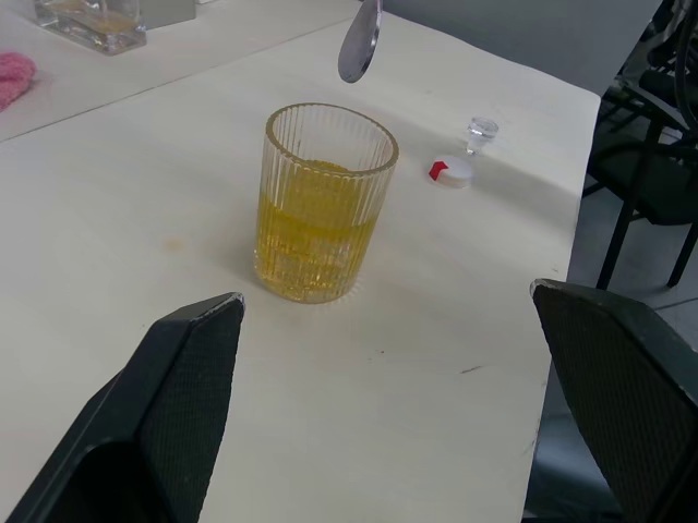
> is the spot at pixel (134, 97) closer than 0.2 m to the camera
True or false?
false
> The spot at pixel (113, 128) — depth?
0.338 m
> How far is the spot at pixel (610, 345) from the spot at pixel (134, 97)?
0.416 m
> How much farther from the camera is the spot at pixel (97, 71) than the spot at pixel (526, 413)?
0.160 m
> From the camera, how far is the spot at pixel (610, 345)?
0.073 m
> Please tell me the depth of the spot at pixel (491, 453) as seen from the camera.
0.213 m
